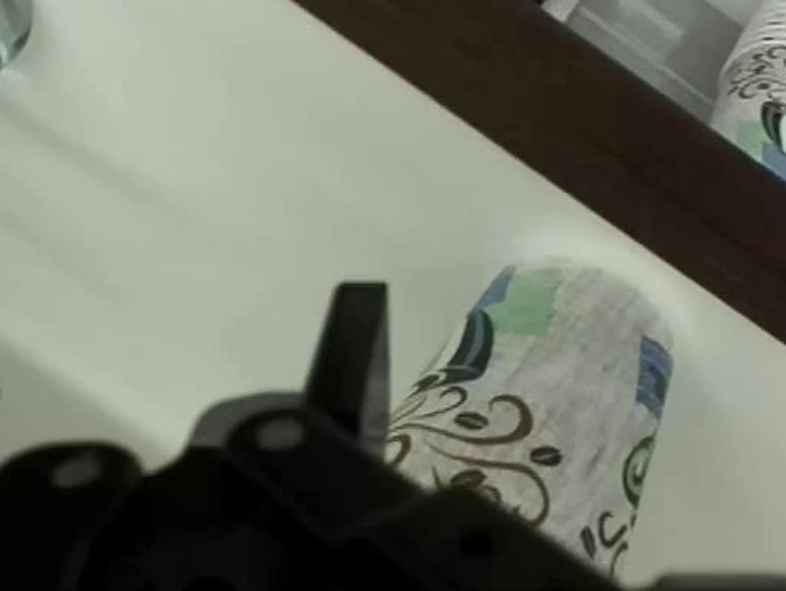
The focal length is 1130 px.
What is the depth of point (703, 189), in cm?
34.0
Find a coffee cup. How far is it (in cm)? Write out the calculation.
Position in the image: (544, 383)
Endpoints: (448, 343), (656, 445)
Size in pixels = √((656 − 448)² + (445 − 343)²) = 232 px
Actual size ≈ 6.3 cm
Depth = focal length × actual size / size in pixels = 1130 × 6.3 / 232 = 30.7 cm
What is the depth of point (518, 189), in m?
0.323
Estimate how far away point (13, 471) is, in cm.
10.8
